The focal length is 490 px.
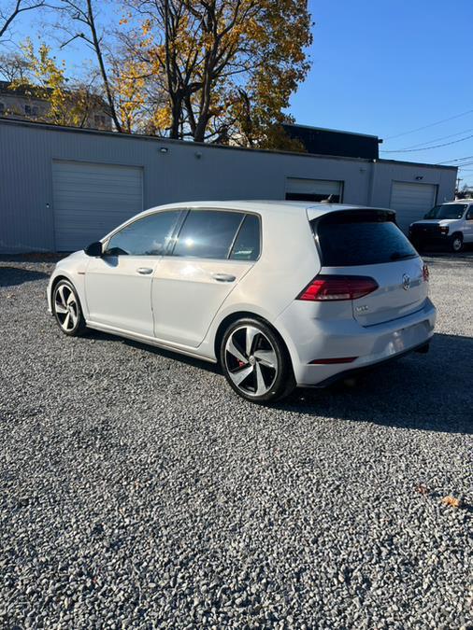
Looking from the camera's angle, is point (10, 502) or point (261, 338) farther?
point (261, 338)

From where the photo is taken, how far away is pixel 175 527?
2.43 meters

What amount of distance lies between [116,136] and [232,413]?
14.0 meters

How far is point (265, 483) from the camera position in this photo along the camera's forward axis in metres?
2.82

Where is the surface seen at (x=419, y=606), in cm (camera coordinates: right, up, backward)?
(73, -117, -195)

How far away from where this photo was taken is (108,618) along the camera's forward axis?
1884 millimetres

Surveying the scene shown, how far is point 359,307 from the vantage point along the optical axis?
3588 mm

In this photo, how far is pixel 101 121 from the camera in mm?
34156

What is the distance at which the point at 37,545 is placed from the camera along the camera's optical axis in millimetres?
2291

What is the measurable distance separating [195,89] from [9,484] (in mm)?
27112

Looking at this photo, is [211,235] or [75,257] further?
[75,257]

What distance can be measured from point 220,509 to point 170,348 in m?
2.25

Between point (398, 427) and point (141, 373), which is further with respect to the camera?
point (141, 373)

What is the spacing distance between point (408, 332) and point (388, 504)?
171 cm

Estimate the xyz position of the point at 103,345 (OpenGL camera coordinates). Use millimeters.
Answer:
(-1504, -348, -5516)

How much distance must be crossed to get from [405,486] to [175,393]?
6.71ft

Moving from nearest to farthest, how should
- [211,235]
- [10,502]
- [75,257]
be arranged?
[10,502], [211,235], [75,257]

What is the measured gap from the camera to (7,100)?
5275 cm

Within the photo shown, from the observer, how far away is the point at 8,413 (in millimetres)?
3729

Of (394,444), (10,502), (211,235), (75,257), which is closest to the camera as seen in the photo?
(10,502)

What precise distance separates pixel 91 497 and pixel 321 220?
249 cm

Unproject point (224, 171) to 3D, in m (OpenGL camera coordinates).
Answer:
(-0.43, 5.31, -18.02)

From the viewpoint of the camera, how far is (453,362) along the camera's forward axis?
502cm
